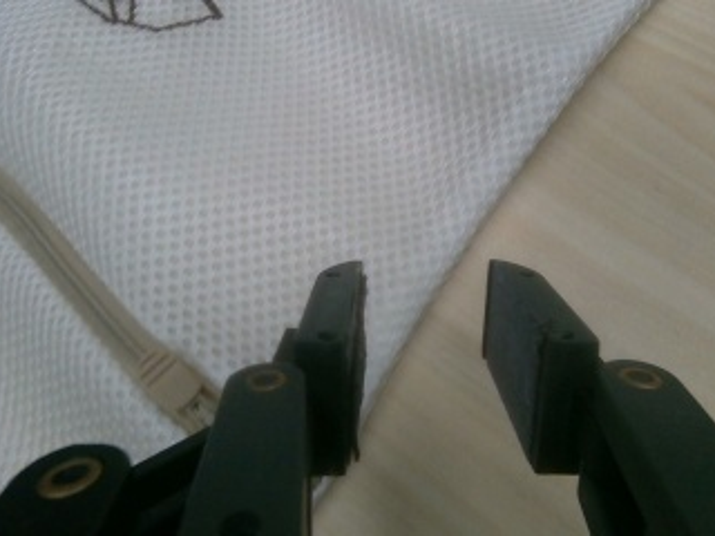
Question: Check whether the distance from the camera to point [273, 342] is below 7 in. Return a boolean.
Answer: True

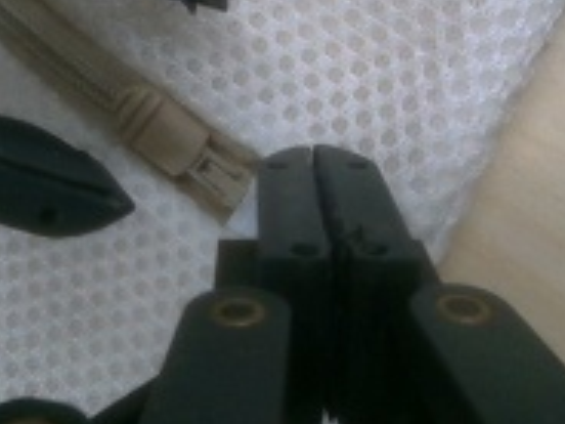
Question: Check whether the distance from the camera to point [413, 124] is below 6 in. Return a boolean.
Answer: True

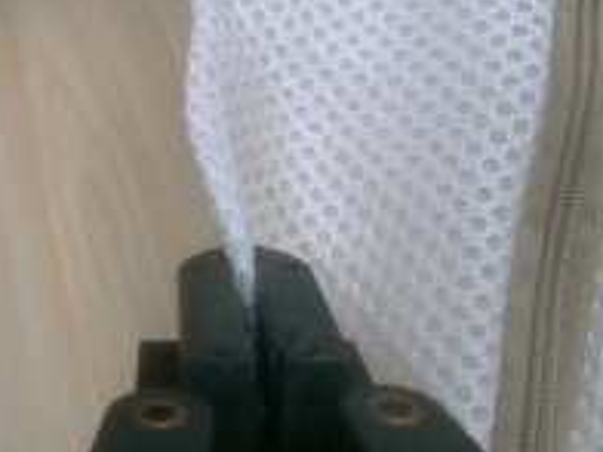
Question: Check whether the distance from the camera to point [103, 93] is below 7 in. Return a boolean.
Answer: False

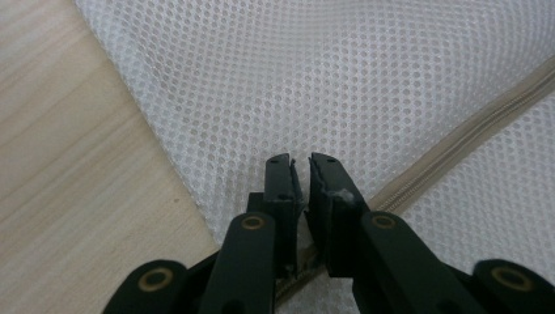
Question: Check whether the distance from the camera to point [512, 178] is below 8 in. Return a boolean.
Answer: True

